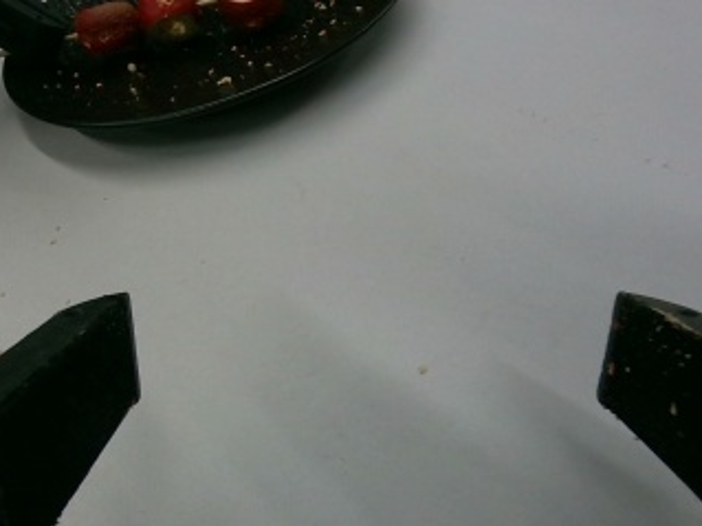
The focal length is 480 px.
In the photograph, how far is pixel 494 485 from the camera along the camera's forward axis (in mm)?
109

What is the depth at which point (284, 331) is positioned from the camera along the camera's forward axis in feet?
0.462

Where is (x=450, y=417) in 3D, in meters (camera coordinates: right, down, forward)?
(0.024, 0.038, 0.120)

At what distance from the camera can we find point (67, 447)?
66 mm

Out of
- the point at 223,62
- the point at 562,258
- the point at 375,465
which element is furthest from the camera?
the point at 223,62

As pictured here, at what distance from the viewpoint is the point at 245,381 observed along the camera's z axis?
0.133 m

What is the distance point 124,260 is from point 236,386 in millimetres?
70

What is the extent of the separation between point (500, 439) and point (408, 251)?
0.199 feet

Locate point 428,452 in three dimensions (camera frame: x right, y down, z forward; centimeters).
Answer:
(1.8, 4.5, 11.5)

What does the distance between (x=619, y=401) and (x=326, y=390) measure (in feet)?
0.227

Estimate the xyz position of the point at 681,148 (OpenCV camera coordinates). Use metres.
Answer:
(0.107, -0.037, 0.160)

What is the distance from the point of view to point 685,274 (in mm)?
134

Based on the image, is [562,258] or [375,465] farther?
[562,258]

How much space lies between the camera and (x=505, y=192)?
160 millimetres

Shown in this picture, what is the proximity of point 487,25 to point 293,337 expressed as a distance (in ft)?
0.568

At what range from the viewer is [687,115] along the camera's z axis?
0.554ft

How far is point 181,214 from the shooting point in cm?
17.7

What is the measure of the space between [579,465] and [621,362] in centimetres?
3.9

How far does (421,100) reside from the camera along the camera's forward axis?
0.643 ft

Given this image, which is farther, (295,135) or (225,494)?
(295,135)

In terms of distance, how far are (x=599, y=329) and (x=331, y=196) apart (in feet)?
0.305

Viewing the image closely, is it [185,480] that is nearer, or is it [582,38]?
[185,480]

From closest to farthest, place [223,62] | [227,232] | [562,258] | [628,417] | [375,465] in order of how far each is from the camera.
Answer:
[628,417] < [375,465] < [562,258] < [227,232] < [223,62]
